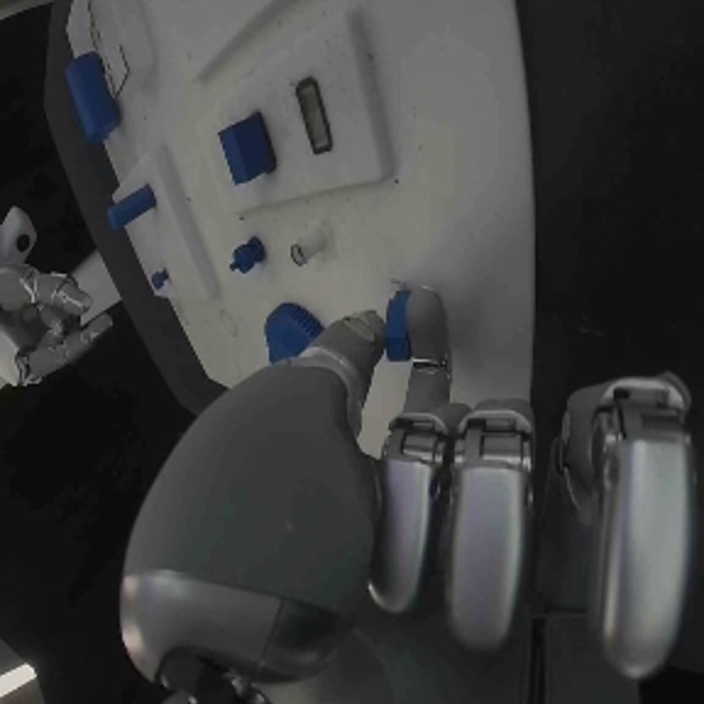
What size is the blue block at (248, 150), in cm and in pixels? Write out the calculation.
True size ≈ 2.0 cm
Edges: (239, 124), (257, 177)
Size in pixels = √((257 − 239)² + (177 − 124)²) = 56 px
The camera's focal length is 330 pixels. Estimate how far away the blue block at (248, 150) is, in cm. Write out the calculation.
Distance from the camera = focal length × true size ÷ size in pixels = 330 × 2.0 ÷ 56 = 11.8 cm
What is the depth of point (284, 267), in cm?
18.8
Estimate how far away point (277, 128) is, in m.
0.125
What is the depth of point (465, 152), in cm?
9.5
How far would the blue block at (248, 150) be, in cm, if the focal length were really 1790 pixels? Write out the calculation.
Distance from the camera = focal length × true size ÷ size in pixels = 1790 × 2.0 ÷ 56 = 63.9 cm
